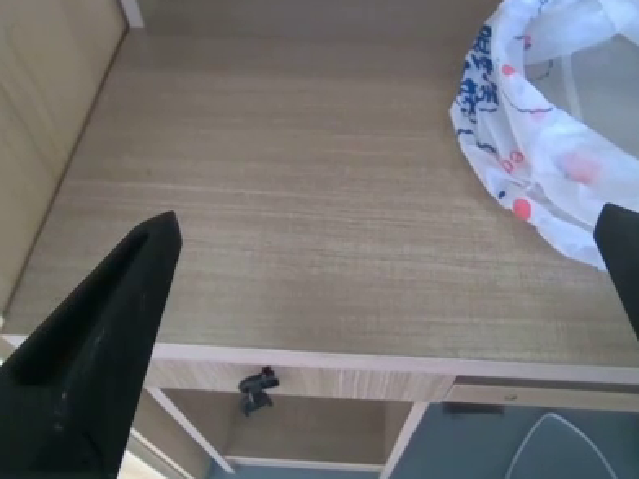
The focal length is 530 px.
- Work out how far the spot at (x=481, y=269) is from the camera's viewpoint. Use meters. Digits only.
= 0.39
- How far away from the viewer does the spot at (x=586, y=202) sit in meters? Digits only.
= 0.35
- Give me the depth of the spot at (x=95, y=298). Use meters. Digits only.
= 0.10
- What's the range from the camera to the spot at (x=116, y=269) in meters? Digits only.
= 0.10
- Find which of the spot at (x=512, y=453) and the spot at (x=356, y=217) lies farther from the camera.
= spot at (x=512, y=453)
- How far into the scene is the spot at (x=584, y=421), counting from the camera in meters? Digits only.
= 1.01
